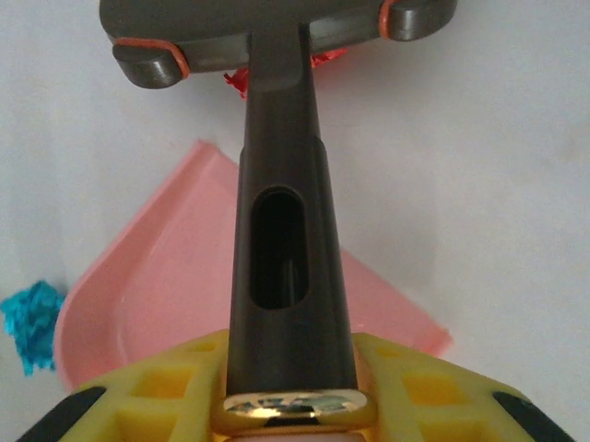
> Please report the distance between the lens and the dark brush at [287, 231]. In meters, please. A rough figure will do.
roughly 0.08 meters
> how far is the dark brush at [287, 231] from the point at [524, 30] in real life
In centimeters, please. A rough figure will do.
roughly 14 centimeters
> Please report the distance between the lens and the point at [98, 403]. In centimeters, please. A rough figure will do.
roughly 6 centimeters
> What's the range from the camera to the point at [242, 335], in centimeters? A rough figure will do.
roughly 7 centimeters
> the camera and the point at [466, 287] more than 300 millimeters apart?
no
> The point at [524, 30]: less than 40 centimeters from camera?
yes
